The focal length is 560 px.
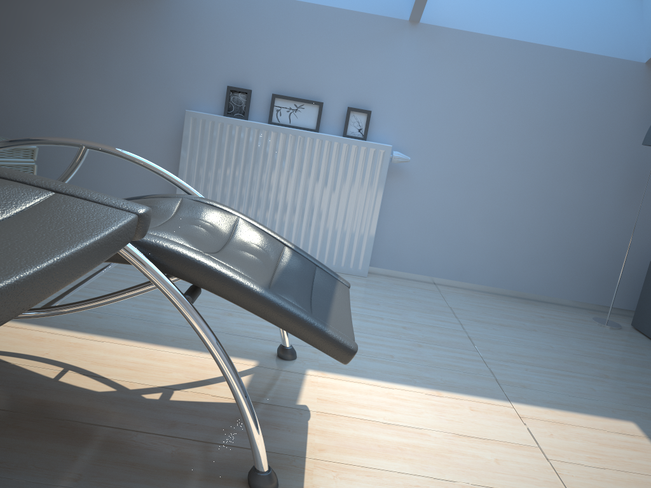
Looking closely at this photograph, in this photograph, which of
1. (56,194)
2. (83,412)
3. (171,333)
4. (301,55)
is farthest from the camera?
(301,55)

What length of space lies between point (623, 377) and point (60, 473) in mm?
2277

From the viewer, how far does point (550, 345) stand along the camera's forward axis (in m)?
2.75

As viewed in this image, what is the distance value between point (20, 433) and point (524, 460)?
1382mm

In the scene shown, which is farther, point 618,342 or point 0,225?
point 618,342

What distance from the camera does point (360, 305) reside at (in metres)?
2.85

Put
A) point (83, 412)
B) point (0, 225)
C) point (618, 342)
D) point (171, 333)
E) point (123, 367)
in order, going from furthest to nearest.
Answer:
point (618, 342), point (171, 333), point (123, 367), point (83, 412), point (0, 225)

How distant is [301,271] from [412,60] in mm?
1974

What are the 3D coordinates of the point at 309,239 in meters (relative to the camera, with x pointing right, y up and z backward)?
(-0.10, 0.03, -3.36)

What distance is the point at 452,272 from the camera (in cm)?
353

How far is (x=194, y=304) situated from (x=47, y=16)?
6.61ft

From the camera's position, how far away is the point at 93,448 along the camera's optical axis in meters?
1.39

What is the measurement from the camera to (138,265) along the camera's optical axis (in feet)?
4.05

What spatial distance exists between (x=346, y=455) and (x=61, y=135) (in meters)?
2.74

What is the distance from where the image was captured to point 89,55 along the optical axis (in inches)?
129

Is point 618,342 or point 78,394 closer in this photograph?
point 78,394

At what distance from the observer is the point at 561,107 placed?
10.9 ft

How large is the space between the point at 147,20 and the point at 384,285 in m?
2.05

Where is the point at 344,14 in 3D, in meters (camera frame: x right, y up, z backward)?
(0.11, 1.31, -3.21)

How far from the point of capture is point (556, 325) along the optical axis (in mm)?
3112

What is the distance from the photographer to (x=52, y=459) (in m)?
1.32

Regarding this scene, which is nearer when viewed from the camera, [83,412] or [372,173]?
[83,412]

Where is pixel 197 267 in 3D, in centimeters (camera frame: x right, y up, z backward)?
(-29, -5, -129)
